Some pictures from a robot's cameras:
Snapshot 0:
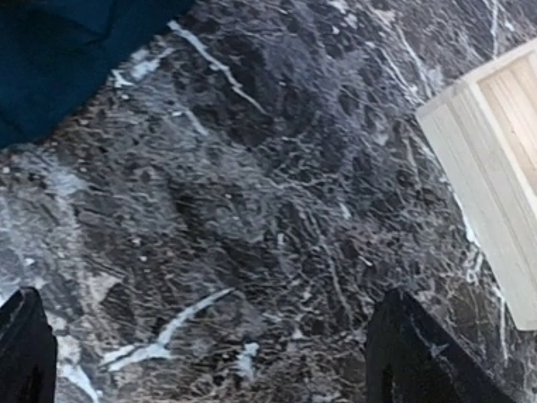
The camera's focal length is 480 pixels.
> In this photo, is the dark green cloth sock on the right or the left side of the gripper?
left
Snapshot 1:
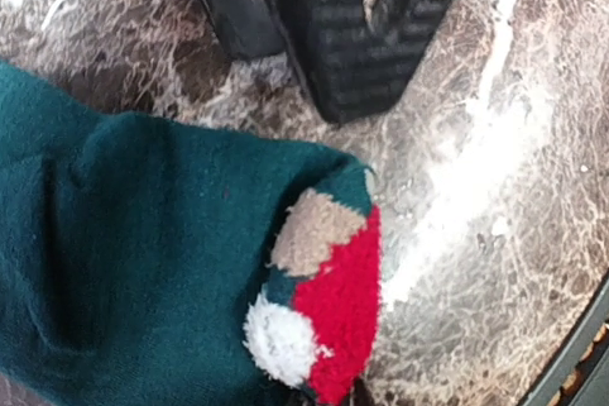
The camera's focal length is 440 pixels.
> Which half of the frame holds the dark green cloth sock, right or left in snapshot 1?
left
